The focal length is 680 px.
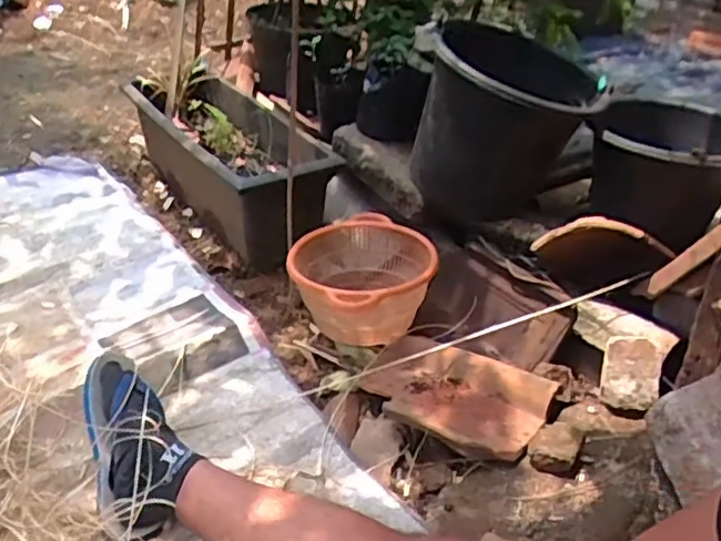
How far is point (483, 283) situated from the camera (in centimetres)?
115.9

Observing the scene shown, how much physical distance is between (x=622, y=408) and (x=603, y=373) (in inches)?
2.32

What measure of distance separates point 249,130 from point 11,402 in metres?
0.782

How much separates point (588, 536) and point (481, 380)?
0.917 ft

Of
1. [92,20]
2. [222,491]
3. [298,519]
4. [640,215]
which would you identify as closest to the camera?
[298,519]

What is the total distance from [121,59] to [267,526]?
195.1cm

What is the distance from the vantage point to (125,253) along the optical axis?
1339 mm

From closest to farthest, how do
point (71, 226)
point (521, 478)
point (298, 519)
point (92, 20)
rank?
point (298, 519) → point (521, 478) → point (71, 226) → point (92, 20)

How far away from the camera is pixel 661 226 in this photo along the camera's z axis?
1201mm

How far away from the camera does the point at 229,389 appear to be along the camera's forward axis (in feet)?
3.518

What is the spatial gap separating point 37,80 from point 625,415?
188.1cm

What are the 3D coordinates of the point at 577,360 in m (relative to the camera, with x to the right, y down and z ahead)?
(0.335, 0.140, 1.052)

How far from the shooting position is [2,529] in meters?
0.793

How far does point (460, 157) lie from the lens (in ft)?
3.801

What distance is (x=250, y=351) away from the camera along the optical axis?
1.124 m

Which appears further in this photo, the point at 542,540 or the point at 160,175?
the point at 160,175

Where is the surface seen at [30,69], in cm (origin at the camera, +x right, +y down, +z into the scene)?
(-102.1, -62.3, 210.4)

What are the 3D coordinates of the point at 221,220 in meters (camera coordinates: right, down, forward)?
(-0.273, -0.099, 1.332)

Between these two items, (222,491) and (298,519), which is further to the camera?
(222,491)

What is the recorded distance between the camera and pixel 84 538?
842mm

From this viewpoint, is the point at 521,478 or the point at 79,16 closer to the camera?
the point at 521,478

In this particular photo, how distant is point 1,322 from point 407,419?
740 millimetres

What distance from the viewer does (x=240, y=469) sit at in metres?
0.942
